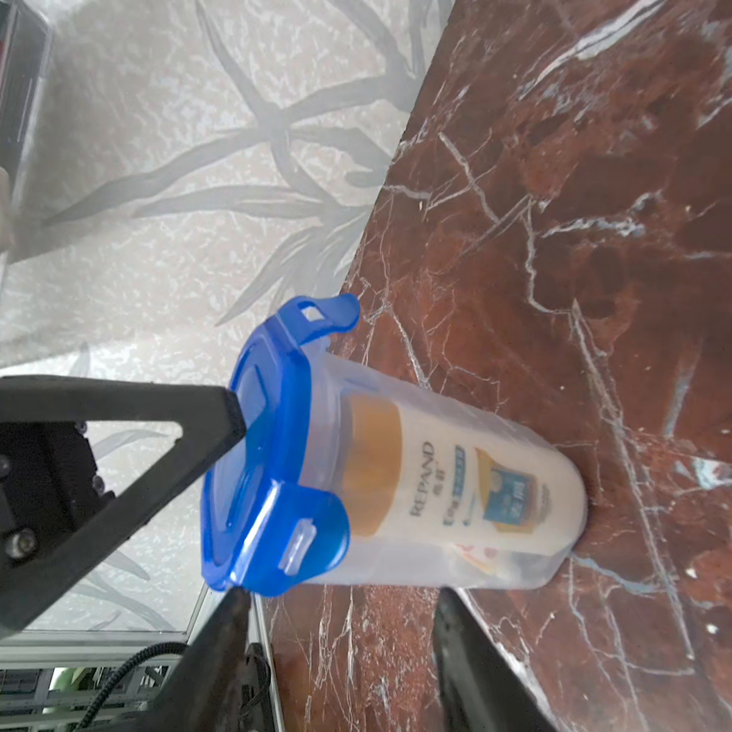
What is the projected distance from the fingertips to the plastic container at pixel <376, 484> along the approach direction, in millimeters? 36
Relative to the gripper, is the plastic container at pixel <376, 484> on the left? no
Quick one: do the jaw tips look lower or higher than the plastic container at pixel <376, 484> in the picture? lower
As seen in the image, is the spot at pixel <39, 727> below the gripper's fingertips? yes
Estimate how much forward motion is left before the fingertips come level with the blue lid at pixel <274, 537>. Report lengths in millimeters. 18
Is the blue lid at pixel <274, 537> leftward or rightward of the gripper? left
